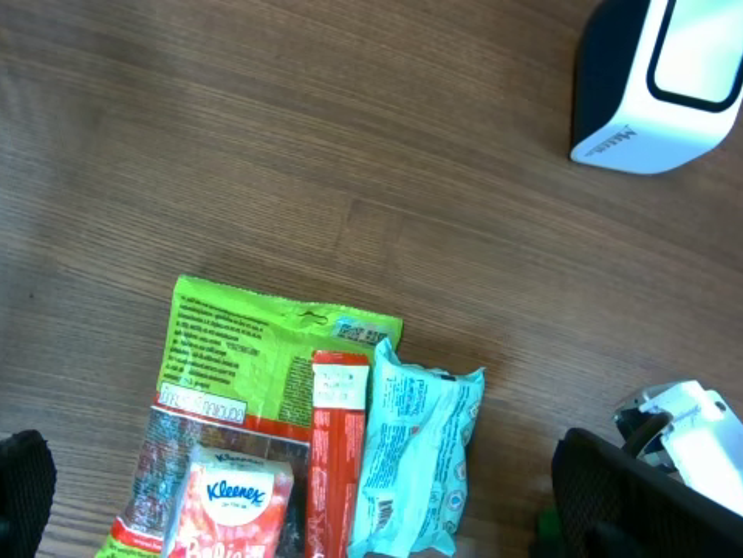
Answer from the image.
Which way should the camera turn, left or right, for the green packet at (259, 335) to still be visible after whatever is at the centre of the current view has left the frame?
Options: left | right
Answer: left
A curtain is raised over the photo from its bottom edge. Which of the green packet at (259, 335) or the tissue pack gets covered first?
Options: the green packet | the tissue pack
Answer: the tissue pack
Would cropping away the left half of the photo leave the tissue pack in it?
Options: yes | no
Answer: no
If the camera swivels sideways, in which direction, left or right, is the tissue pack lost before it is ever centred?
Options: left | right
Answer: right
